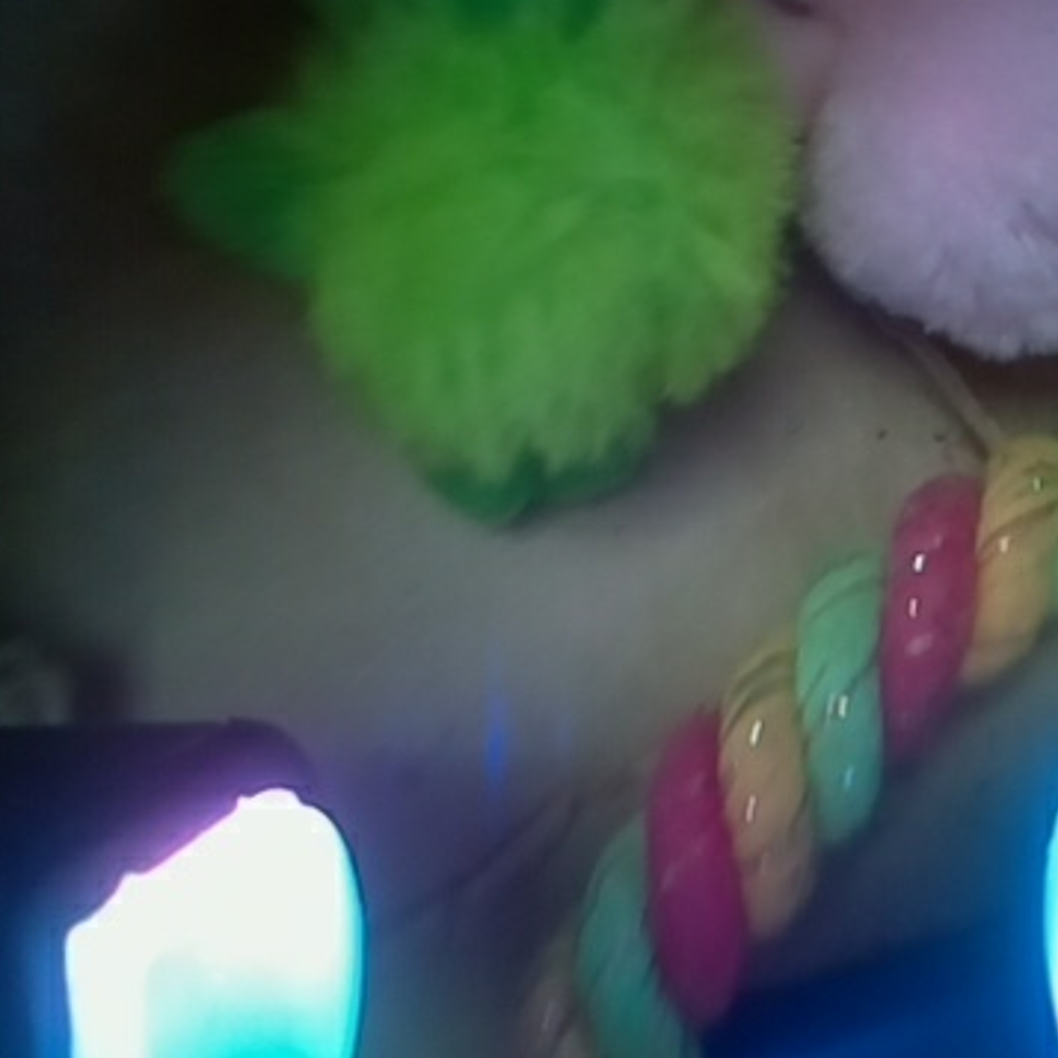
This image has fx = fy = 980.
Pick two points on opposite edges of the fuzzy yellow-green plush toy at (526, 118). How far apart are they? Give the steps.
Physical size ~ 4.3 cm
Opposite edges: (238, 118), (783, 118)
Apparent size = 783 - 238 = 545 px
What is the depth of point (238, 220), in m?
0.073
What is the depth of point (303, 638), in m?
0.102
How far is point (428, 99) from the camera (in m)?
0.067
